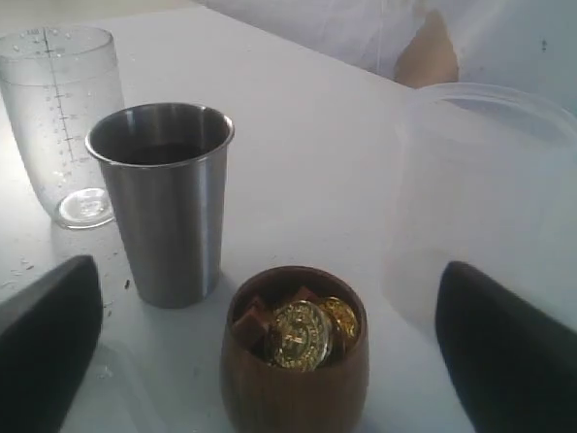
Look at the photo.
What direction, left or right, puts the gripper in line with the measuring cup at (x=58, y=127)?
Left
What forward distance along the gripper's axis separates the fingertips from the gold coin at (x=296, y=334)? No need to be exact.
76 mm
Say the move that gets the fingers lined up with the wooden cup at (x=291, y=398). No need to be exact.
Right 10 mm / down 83 mm
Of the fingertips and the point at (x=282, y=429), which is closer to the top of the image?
The fingertips
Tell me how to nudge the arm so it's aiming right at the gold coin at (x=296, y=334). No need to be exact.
Right 13 mm / down 66 mm
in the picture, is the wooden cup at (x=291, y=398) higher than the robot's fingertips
No
